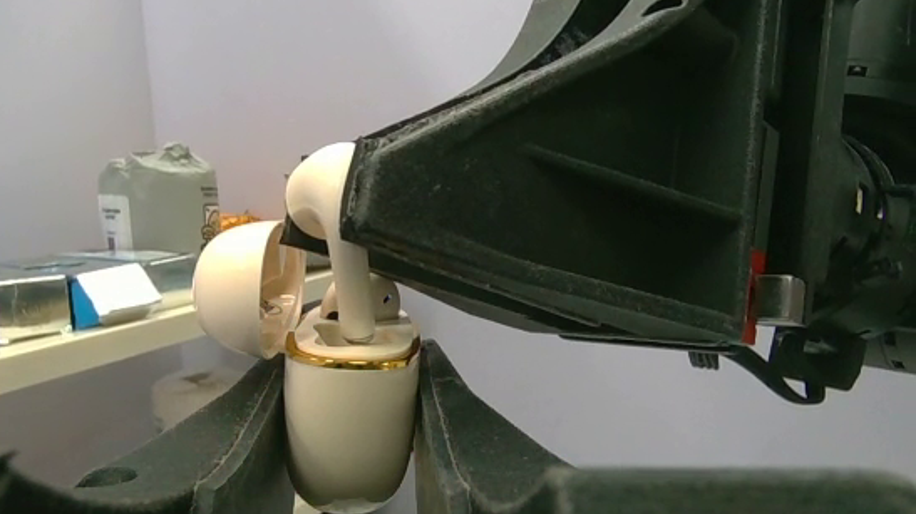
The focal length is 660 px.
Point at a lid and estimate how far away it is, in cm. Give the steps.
Position in the image: (248, 278)
Edges: (248, 225), (248, 354)
Size in the image = 354 - 225 = 129 px
Physical size ~ 2.2 cm
Depth = focal length * physical size / size in the image = 660 * 2.2 / 129 = 11.3 cm
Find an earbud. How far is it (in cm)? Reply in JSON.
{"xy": [315, 186], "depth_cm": 10.8}
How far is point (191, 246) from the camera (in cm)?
61.8
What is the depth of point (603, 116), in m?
0.120
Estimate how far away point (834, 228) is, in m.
0.165
